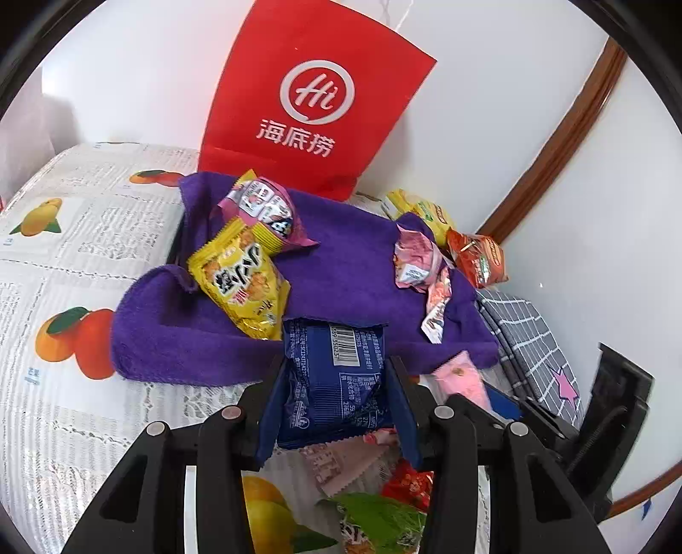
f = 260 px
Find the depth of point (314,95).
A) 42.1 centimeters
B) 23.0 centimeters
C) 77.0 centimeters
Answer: B) 23.0 centimeters
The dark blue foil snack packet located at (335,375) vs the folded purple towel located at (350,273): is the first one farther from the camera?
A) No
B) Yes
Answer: A) No
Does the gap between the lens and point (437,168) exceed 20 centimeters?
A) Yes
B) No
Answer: A) Yes
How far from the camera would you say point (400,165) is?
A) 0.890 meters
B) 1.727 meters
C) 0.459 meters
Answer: C) 0.459 meters
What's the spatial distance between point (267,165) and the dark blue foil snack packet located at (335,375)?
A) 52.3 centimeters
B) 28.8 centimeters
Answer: B) 28.8 centimeters
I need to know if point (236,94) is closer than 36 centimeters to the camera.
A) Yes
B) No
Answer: A) Yes
